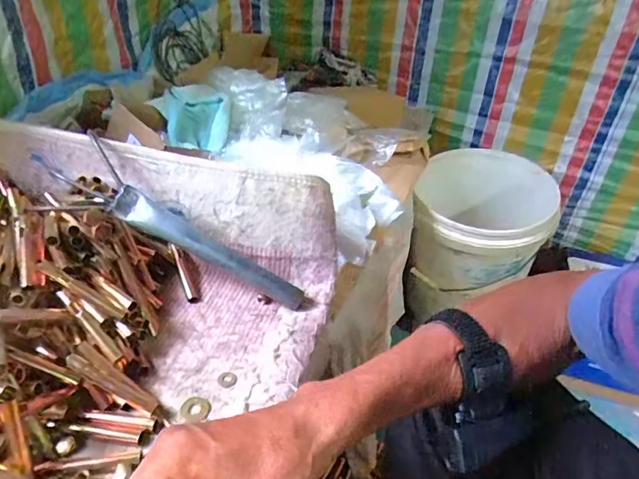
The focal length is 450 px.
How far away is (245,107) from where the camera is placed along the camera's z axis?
0.779 metres

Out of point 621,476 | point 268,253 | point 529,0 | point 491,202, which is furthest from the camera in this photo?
point 491,202

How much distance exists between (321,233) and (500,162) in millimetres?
765

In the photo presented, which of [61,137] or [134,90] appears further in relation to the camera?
[134,90]

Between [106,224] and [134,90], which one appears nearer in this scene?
[106,224]

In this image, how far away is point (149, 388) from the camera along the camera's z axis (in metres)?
0.409

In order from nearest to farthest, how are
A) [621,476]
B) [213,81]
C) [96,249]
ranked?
[621,476] < [96,249] < [213,81]

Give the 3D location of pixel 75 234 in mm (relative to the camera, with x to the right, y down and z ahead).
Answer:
(-239, -5, 439)

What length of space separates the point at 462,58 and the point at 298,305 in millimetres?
991

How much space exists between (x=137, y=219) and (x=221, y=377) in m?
0.182

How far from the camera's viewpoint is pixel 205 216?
505 mm

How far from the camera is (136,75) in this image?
0.987 metres

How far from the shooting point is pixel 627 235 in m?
1.187

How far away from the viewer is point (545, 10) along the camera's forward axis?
0.953 meters

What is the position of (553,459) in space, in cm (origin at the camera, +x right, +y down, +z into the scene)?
(21.0, 19.7, 40.2)

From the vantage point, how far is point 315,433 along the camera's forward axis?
0.254 meters

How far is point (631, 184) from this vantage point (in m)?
1.115

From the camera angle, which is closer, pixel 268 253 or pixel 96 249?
pixel 96 249

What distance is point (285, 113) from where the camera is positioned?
0.846 meters

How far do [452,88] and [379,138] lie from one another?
450 millimetres

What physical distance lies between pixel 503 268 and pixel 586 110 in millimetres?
452

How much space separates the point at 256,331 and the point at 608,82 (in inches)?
39.22

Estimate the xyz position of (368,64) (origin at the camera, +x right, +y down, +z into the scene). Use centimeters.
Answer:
(13.5, -48.8, 124.7)
